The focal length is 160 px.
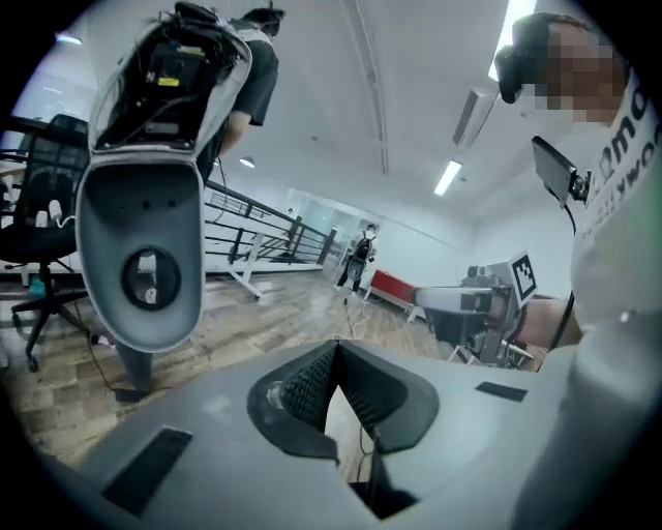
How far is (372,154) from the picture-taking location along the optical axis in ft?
11.416

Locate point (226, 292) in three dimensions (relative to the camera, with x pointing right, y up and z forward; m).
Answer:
(-1.142, -0.297, 1.456)

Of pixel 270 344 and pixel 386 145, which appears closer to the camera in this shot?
pixel 270 344

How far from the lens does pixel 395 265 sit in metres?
3.951

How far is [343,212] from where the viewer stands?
182.19 inches

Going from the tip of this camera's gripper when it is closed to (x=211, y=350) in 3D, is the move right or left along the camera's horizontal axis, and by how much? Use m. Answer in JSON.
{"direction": "left", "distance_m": 0.791}

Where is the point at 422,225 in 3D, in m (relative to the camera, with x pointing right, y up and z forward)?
(2.336, 1.039, 3.748)

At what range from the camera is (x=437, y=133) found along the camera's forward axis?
6.302 feet

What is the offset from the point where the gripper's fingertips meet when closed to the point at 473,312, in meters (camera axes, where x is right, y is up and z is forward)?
(0.161, -0.004, 0.039)

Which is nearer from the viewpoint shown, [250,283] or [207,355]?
[207,355]

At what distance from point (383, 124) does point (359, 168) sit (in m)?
1.982

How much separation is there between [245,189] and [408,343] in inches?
259.93

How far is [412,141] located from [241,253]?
12.210 feet

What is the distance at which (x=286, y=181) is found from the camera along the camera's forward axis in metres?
4.723

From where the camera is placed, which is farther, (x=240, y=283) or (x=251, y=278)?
(x=251, y=278)

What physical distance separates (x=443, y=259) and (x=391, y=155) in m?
2.895

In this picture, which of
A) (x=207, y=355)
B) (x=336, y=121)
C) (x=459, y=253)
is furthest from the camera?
(x=459, y=253)

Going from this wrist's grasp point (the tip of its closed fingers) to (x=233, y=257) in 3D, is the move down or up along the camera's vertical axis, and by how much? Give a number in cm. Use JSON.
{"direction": "up", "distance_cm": 15.1}

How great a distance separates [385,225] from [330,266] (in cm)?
206.7

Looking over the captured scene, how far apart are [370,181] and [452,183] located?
86.43 inches

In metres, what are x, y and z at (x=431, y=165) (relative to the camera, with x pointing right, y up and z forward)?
(2.163, 2.200, 2.787)

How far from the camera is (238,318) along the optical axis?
1.205 m

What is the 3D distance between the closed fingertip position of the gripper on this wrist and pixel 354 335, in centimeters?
188.9

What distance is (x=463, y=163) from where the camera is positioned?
2.132 meters

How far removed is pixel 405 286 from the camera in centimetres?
330.4

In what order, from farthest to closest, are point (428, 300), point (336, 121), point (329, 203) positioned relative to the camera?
1. point (329, 203)
2. point (336, 121)
3. point (428, 300)

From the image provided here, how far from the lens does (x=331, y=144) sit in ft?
12.500
